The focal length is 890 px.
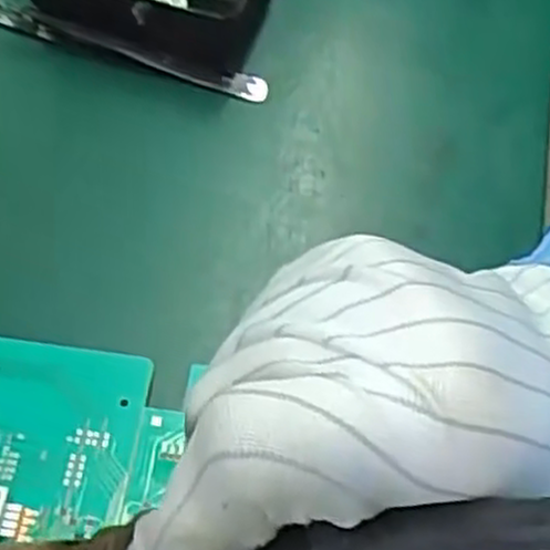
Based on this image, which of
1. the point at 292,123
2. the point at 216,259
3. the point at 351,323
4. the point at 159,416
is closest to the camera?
the point at 351,323

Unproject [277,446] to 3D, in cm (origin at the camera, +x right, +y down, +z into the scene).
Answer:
(0.0, 2.9, 14.9)

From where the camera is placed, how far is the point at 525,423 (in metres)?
0.163

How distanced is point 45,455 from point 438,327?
14.3cm

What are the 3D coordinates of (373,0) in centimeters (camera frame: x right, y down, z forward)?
(4.6, -12.7, 41.5)

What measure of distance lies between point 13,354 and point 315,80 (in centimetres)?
17.1

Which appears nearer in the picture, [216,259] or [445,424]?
[445,424]

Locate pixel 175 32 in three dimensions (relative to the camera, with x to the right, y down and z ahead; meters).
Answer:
(-0.039, -0.096, 0.356)

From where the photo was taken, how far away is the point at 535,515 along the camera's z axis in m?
0.151

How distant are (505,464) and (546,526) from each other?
0.044ft

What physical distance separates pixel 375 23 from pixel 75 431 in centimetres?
23.3

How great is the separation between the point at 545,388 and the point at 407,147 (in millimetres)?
186

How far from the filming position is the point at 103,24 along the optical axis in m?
0.360

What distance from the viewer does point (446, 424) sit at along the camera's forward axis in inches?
6.03

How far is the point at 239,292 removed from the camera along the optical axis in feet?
1.019

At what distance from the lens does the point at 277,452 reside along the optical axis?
0.149m

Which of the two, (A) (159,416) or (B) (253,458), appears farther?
(A) (159,416)

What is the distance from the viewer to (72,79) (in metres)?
0.369

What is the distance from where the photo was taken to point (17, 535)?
24.4 cm

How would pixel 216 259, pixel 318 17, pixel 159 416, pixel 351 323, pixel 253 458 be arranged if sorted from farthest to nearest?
pixel 318 17
pixel 216 259
pixel 159 416
pixel 351 323
pixel 253 458

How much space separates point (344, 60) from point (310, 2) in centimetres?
4.3

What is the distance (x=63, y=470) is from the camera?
10.18 inches

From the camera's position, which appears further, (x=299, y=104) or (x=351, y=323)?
(x=299, y=104)
